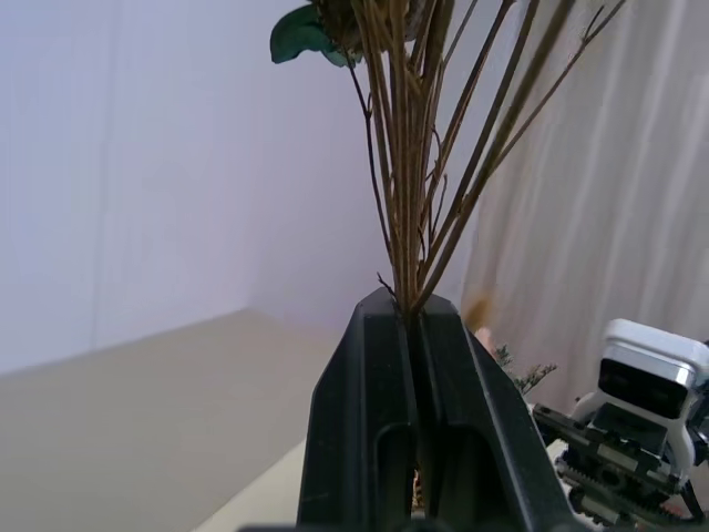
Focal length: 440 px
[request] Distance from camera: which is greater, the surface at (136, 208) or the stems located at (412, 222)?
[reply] the surface at (136, 208)
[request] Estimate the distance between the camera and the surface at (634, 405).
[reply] about 229 mm
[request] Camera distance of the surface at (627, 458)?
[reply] about 232 mm
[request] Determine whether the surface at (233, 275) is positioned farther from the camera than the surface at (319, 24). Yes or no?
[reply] yes
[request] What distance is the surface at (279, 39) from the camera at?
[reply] about 119 mm
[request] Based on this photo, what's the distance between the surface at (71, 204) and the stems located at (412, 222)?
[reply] about 654 mm
